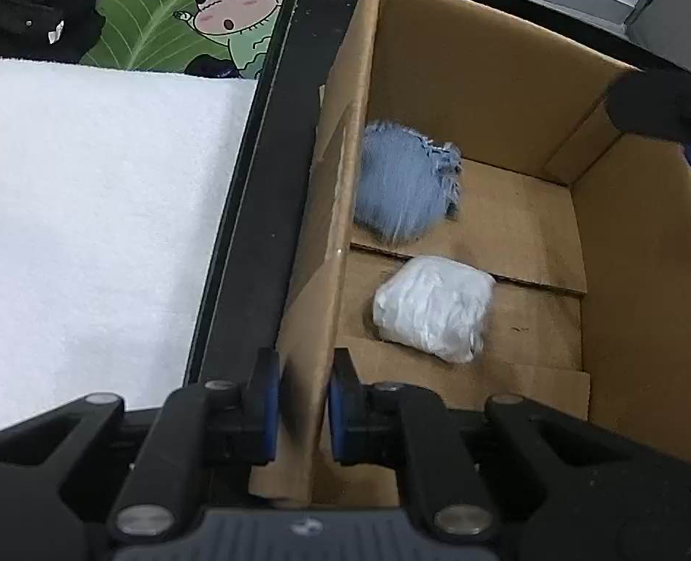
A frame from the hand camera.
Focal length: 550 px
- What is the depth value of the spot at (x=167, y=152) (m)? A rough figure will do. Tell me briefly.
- It's roughly 0.25 m from the lens.
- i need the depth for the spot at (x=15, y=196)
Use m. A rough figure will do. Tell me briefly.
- The depth is 0.22 m.
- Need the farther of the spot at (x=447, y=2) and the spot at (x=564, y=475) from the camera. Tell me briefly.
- My answer is the spot at (x=447, y=2).
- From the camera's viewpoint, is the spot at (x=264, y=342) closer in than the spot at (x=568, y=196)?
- yes
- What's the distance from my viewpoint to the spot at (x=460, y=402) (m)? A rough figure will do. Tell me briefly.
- About 0.22 m.
